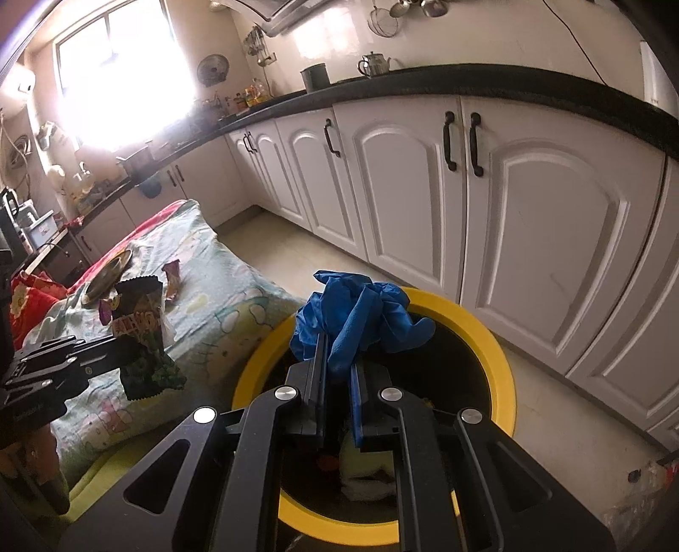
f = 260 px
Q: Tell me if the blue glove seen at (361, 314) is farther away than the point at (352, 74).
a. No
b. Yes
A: a. No
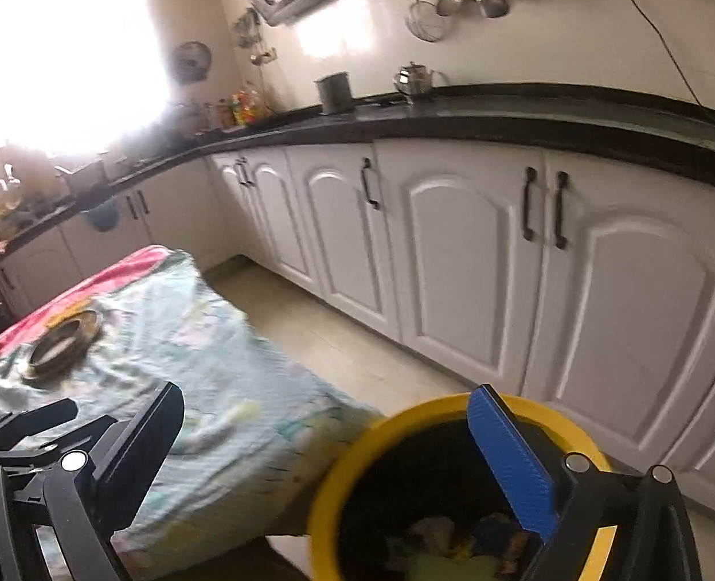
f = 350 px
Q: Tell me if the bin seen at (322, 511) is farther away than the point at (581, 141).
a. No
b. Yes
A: a. No
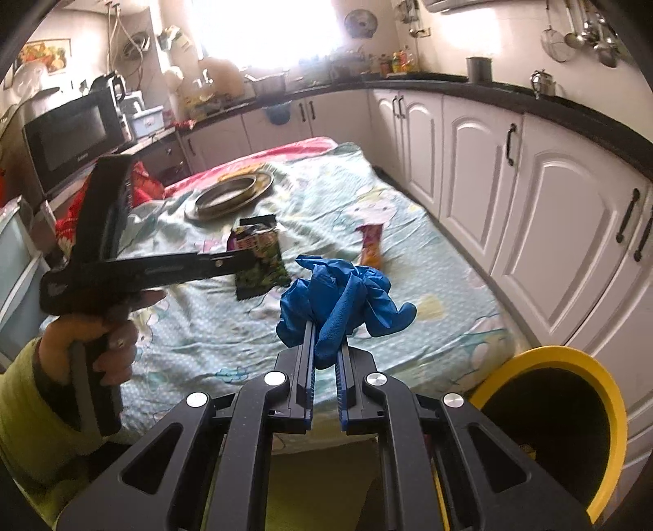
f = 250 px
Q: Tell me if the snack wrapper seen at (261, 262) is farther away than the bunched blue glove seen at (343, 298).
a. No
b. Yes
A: b. Yes
